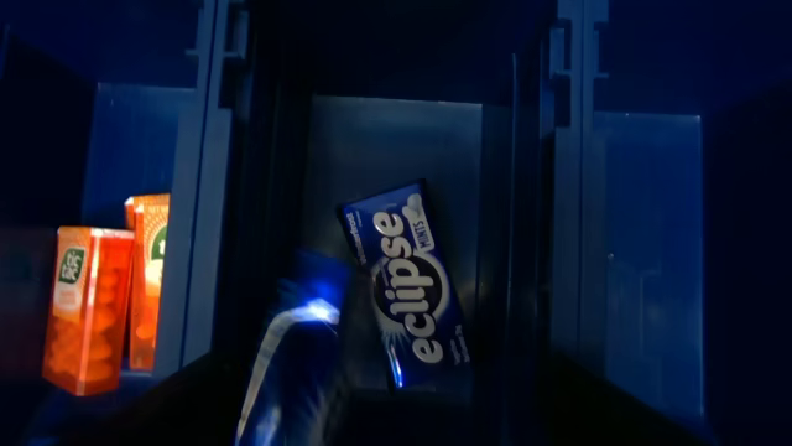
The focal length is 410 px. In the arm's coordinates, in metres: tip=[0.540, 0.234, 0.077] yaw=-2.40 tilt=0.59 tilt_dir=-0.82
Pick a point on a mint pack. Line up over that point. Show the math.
Mint pack: pixel (408, 285)
Going straight down, the gripper lands at: (396, 316)
Gap right in the image ≈ 0.005 m
Gap up in the image ≈ 0.013 m
Image right, in the arm's axes = (cos(yaw), sin(yaw)) = (cos(-2.40), sin(-2.40)) = (-0.737, -0.675)
Image up, in the arm's axes = (-sin(yaw), cos(yaw)) = (0.675, -0.737)
Move = gap right × image right + gap up × image up = 0.005 × (-0.737, -0.675) + 0.013 × (0.675, -0.737) = (0.005, -0.013) m
Target = tip + move = (0.540, 0.234) + (0.005, -0.013) = (0.545, 0.221) m
Distance to move = √(0.005² + (-0.013)²) = 0.014 m
Already lined up (within 0.02 m)? 0.014 < 0.02, so yes
